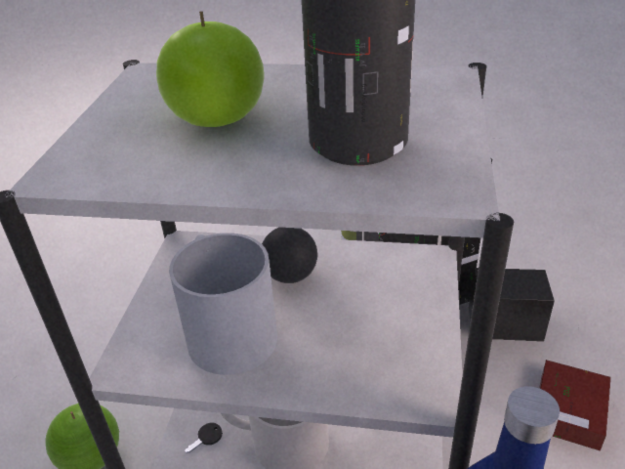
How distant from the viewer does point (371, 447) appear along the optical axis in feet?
2.27

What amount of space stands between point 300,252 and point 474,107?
207 mm

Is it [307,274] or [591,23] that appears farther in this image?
[591,23]

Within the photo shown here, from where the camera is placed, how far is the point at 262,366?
0.54 meters

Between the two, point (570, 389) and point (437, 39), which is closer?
point (570, 389)

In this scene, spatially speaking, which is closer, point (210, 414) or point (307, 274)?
point (307, 274)

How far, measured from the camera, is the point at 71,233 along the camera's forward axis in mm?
1064

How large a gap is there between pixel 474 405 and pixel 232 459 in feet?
1.11

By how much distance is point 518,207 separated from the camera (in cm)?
106.3

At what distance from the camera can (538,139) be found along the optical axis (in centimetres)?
124.2

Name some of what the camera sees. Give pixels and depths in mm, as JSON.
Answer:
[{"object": "ball", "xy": [290, 254], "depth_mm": 585}, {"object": "box", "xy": [578, 403], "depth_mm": 711}, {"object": "mug", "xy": [229, 318], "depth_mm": 493}, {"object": "key", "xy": [207, 436], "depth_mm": 710}]

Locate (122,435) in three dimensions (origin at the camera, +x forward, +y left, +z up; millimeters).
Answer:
(735, 225, -237)

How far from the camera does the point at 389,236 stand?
754 millimetres

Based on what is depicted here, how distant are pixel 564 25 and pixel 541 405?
62.96 inches

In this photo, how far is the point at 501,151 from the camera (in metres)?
1.21

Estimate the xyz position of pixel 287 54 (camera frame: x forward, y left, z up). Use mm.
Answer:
(1664, 66, 480)

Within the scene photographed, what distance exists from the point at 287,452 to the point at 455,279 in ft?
0.81

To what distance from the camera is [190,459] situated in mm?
691
